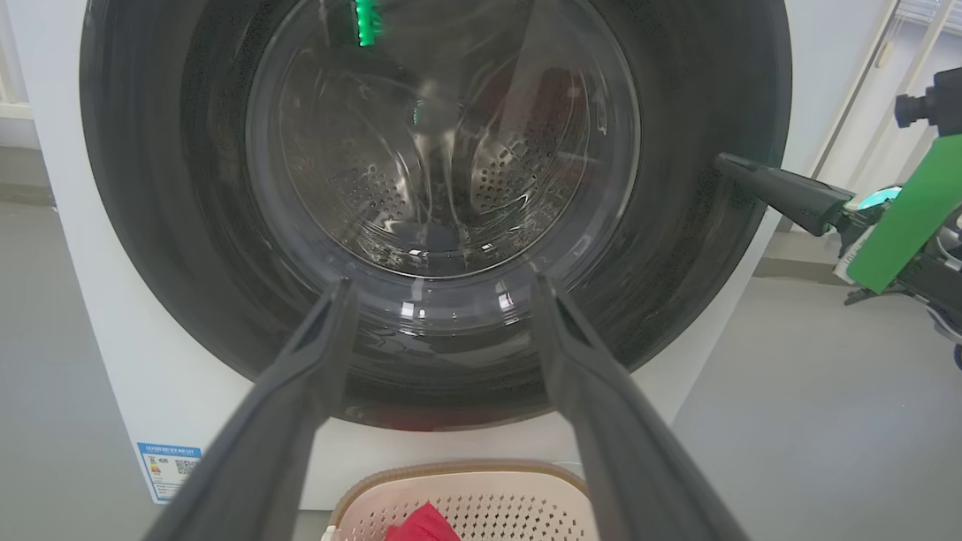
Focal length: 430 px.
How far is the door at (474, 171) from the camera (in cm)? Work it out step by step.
Real span ≈ 44.2 cm
Opposite edges: (93, 171), (717, 171)
Span in the image = 717 - 93 = 624 px
Distance from the camera = focal length · real span / span in the image = 430 · 44.2 / 624 = 30.5 cm
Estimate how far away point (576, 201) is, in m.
0.380
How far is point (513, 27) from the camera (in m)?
0.308
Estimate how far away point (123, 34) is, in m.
0.250
